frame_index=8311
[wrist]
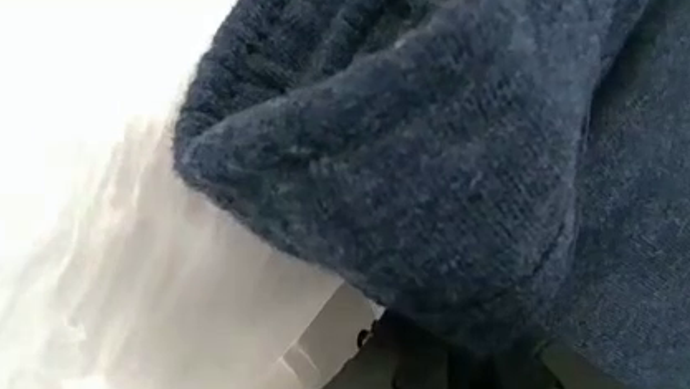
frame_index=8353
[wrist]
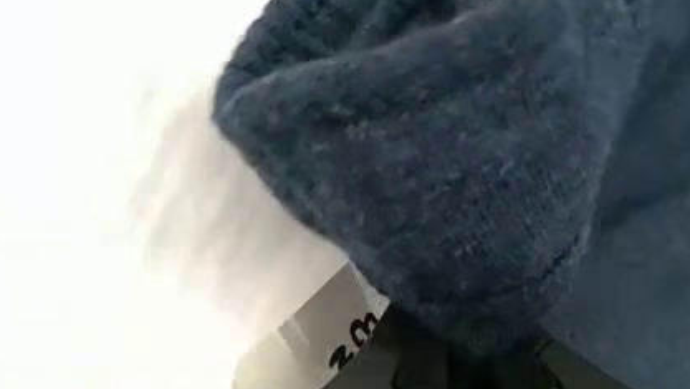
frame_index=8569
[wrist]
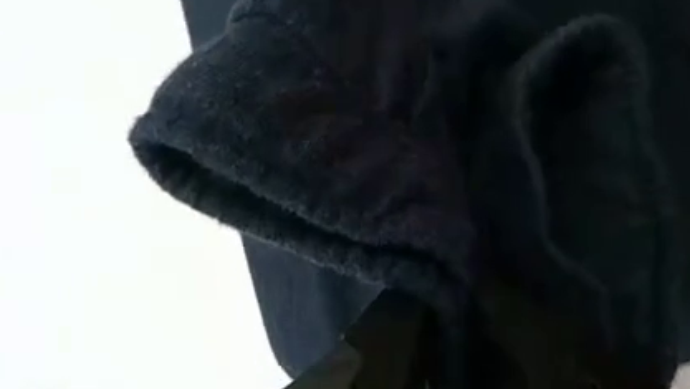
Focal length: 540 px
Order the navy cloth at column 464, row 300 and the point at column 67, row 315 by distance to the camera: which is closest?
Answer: navy cloth at column 464, row 300
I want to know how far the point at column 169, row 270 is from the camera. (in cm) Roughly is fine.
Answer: 23
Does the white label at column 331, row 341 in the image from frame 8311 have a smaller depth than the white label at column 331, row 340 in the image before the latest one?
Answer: Yep
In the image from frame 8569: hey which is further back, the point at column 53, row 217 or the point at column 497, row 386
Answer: point at column 53, row 217
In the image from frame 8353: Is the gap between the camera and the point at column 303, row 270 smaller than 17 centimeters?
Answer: Yep
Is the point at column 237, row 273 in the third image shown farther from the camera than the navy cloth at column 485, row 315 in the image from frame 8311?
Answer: Yep
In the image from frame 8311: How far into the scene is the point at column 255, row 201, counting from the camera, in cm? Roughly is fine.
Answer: 8
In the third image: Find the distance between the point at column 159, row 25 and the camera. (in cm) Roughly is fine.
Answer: 21
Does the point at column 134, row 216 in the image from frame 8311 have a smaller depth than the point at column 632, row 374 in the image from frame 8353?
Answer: Yep
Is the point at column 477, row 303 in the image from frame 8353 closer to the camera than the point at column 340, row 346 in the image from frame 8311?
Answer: Yep
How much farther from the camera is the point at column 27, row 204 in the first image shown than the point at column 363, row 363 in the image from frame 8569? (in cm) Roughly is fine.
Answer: 3
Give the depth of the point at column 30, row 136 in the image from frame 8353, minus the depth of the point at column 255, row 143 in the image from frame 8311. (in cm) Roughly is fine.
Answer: 4
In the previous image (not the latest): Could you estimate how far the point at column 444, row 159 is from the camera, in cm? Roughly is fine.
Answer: 8
